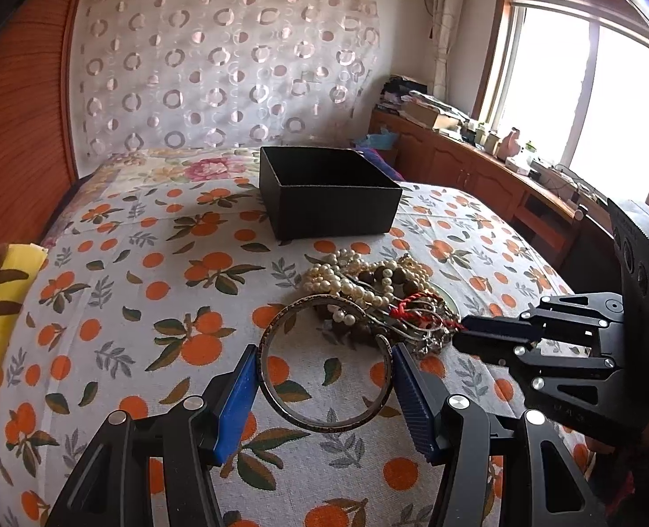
### Distance of the orange-print cloth at 104,289 relative to the spot at pixel 169,322?
3.2 inches.

### closest to cam between the spot at pixel 188,91 and the orange-print cloth at 104,289?
The orange-print cloth at 104,289.

### Is the black open box at 327,195 out past 4 inches from the camera? Yes or no?
Yes.

